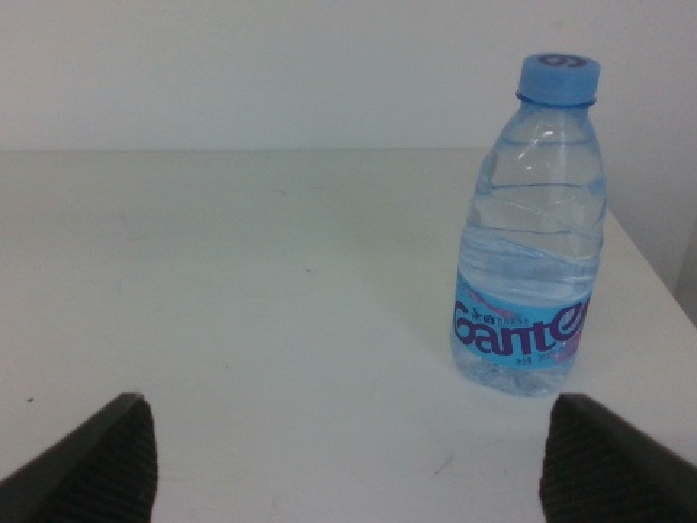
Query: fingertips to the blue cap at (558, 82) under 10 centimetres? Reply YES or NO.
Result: NO
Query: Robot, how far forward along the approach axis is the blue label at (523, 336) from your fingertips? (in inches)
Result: about 7.2 inches
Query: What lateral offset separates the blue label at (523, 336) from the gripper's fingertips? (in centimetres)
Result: right 9.1 centimetres
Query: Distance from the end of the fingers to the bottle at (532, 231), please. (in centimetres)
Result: about 20.1 centimetres
